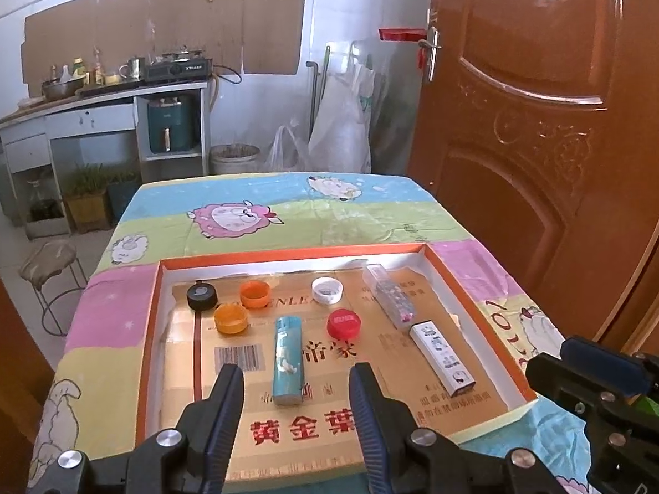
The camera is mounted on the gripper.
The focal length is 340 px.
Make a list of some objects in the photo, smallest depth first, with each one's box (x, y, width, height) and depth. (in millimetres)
teal cylindrical tube: [272, 316, 32, 89], 245 mm
white rectangular small box: [410, 321, 66, 76], 257 mm
red bottle cap: [327, 308, 34, 33], 296 mm
orange bottle cap: [213, 303, 35, 32], 296 mm
black bottle cap: [187, 281, 30, 31], 317 mm
clear plastic case: [363, 264, 53, 67], 323 mm
orange bottle cap: [239, 280, 31, 29], 336 mm
white bottle cap: [311, 277, 32, 28], 341 mm
round stool: [18, 239, 70, 98], 981 mm
black gas stove: [145, 51, 67, 33], 1228 mm
white plastic bag: [264, 118, 46, 54], 1269 mm
white plastic bag: [308, 65, 66, 108], 1386 mm

